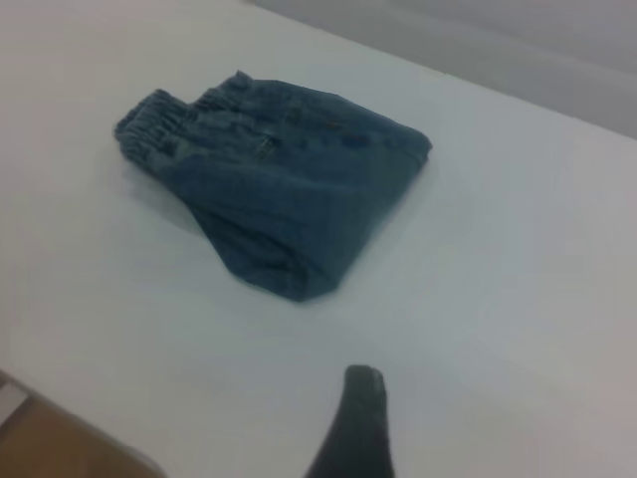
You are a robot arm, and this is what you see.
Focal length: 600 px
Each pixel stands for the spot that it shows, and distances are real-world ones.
Distance (pixel 532,346, pixel 146,348) - 33 centimeters
depth separation pixel 306,437 to pixel 415,182 - 18 centimeters
deeper of pixel 624,314 and pixel 111,38 - pixel 111,38
est. distance pixel 161,357 to pixel 415,182 - 32 centimeters
pixel 146,348 z-depth - 50 centimeters
distance between pixel 624,314 and pixel 306,437 - 31 centimeters
pixel 161,357 distance from viewpoint - 50 centimeters
